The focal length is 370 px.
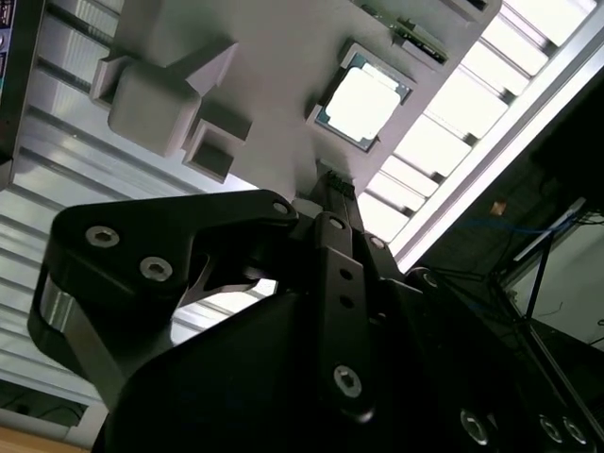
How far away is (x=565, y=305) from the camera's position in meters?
1.306

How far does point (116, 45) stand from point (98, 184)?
0.120 metres

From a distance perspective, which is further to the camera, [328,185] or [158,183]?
[158,183]

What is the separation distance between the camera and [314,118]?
273mm

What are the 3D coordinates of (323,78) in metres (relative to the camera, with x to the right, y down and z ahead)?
(0.016, -0.105, 0.269)

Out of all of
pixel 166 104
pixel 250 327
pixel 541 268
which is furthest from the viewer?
pixel 541 268

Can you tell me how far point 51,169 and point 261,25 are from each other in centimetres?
21.5

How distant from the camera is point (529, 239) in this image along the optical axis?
1065 millimetres

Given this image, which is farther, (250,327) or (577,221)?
(577,221)

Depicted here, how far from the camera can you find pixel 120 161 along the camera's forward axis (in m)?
0.310

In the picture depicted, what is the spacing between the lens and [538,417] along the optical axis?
0.257ft

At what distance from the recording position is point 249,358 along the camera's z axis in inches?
2.68

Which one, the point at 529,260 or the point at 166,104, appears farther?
the point at 529,260

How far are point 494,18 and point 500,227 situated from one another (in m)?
1.156

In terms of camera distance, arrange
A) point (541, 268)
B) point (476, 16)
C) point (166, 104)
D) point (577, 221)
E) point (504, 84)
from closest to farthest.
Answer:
point (166, 104) < point (476, 16) < point (504, 84) < point (577, 221) < point (541, 268)

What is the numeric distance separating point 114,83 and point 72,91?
0.054 meters

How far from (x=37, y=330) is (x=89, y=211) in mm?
30

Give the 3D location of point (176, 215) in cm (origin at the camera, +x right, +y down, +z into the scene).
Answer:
(-3.1, -0.2, 9.3)

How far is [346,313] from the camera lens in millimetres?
82

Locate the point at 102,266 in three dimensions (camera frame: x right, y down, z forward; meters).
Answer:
(-0.038, 0.008, 0.070)

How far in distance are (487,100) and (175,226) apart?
0.277 meters

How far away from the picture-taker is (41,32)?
258mm

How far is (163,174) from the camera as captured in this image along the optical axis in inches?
12.44
